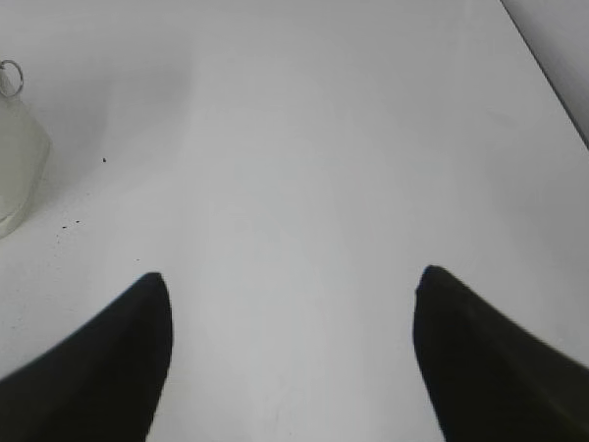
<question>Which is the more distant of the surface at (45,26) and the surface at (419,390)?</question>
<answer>the surface at (45,26)</answer>
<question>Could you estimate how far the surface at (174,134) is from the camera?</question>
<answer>43.0 centimetres</answer>
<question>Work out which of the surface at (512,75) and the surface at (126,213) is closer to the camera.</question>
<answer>the surface at (126,213)</answer>
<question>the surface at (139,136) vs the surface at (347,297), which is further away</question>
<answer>the surface at (139,136)</answer>
